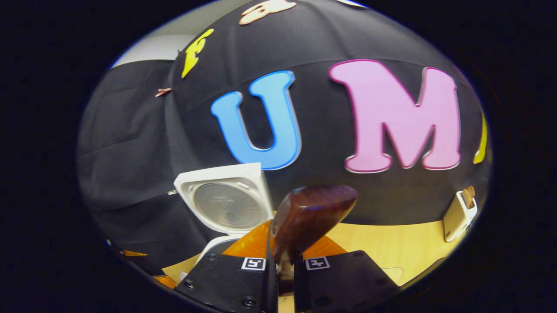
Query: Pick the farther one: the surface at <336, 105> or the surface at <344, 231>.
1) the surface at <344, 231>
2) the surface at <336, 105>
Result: 1
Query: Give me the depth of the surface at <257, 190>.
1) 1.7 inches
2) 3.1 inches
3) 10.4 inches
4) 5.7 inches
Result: 3
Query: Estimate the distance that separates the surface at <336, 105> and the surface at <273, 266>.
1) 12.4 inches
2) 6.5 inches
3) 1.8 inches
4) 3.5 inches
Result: 1
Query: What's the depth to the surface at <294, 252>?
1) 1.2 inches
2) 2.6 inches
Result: 2
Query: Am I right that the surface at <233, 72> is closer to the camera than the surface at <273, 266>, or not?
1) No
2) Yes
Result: 1
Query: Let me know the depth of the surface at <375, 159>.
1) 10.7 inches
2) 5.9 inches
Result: 1
